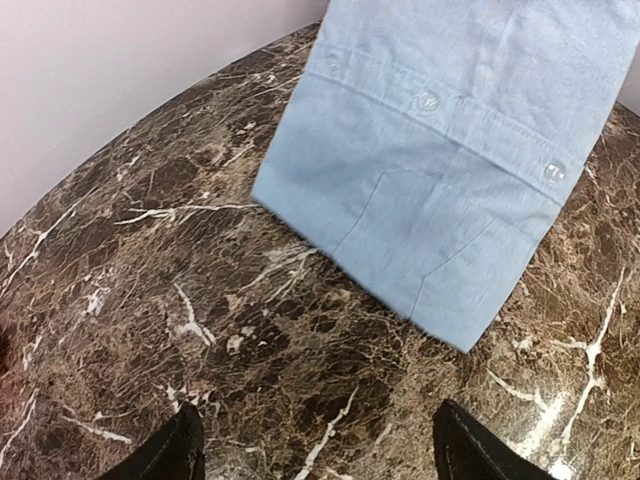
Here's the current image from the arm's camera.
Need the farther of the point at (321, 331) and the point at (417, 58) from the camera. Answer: point at (321, 331)
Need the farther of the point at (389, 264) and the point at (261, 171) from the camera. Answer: point at (261, 171)
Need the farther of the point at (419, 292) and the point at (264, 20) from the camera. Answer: point at (264, 20)
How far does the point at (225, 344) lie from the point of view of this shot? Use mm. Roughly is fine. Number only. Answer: 253
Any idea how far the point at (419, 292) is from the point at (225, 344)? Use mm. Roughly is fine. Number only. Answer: 150
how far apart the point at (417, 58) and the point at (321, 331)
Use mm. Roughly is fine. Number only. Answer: 204
